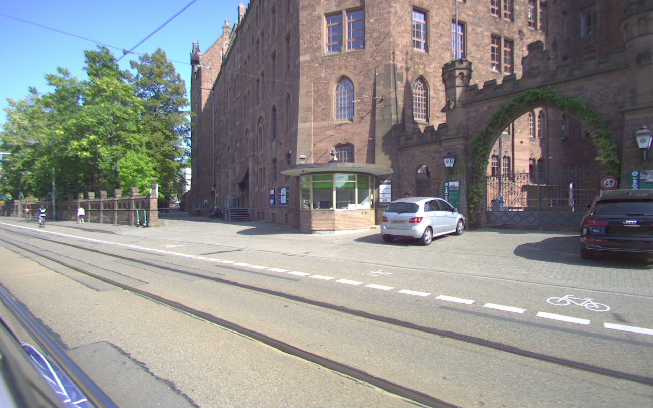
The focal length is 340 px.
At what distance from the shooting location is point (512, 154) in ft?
75.6

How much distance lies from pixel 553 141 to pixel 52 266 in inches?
1161

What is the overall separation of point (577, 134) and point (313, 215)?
73.9 feet

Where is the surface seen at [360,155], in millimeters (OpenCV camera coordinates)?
(2178, -2563, 18807)

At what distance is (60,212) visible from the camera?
39.8 meters

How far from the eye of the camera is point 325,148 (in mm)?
19577

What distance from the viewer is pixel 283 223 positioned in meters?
22.6

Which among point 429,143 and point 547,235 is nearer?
point 547,235

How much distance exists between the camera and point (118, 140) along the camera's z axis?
39.7 meters

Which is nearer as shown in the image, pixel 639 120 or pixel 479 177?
pixel 639 120

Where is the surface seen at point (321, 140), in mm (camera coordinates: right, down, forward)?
(-19, -3520, 19597)

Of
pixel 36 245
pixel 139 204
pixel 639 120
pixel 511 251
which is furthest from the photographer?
pixel 139 204

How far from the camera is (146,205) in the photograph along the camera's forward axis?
975 inches

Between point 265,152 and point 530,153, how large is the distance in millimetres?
19380

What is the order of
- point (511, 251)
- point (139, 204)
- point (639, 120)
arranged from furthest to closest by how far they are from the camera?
point (139, 204), point (639, 120), point (511, 251)

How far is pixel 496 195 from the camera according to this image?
48.7ft

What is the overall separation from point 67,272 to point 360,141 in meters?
14.4

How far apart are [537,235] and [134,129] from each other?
122ft

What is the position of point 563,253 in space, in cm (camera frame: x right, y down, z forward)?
(663, 134, 929)

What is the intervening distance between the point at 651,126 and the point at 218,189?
45.6 m

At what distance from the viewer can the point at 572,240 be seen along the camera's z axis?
11.0 meters

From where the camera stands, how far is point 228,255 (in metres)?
11.0

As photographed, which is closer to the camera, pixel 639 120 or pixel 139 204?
pixel 639 120
